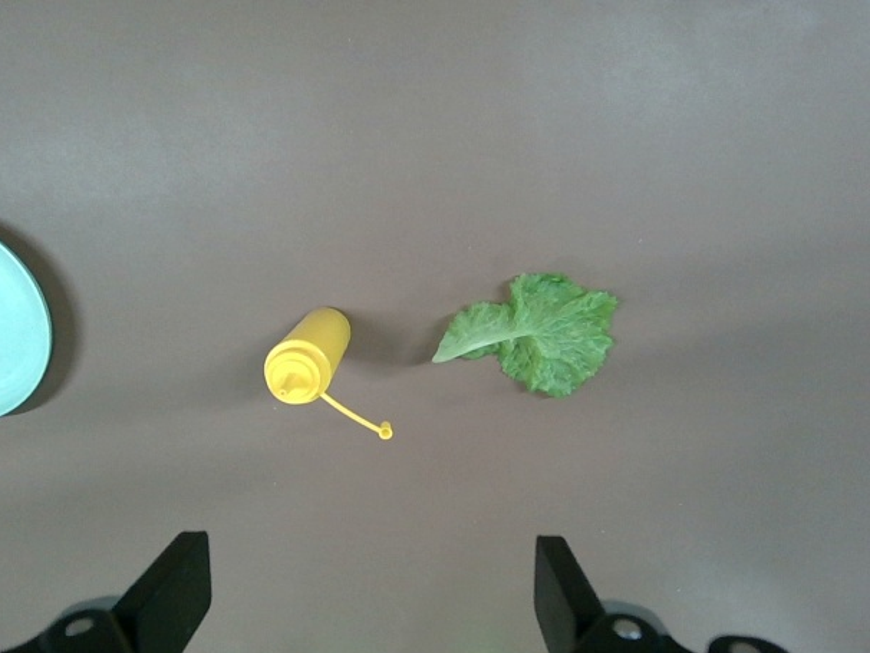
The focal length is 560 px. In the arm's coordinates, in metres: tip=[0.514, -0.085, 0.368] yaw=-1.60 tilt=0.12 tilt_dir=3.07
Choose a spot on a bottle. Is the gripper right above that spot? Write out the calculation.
Bottle: pixel (307, 359)
Going straight down, the gripper lands at: (399, 318)
Offset right in the picture ~ -0.060 m
Offset up in the picture ~ -0.001 m
Picture right, in the arm's axes = (cos(yaw), sin(yaw)) = (cos(-1.60), sin(-1.60)) = (-0.029, -1.000)
Picture up, in the arm's axes = (-sin(yaw), cos(yaw)) = (1.000, -0.029)
Move = offset right * picture right + offset up * picture up = -0.060 * (-0.029, -1.000) + (-0.001) * (1.000, -0.029) = (0.001, 0.060) m
Target = tip + move = (0.514, -0.085) + (0.001, 0.060) = (0.515, -0.025) m
Length of the move = sqrt(0.001**2 + 0.060**2) = 0.060 m
Lined up (within 0.02 m)? 0.060 >= 0.02, so no
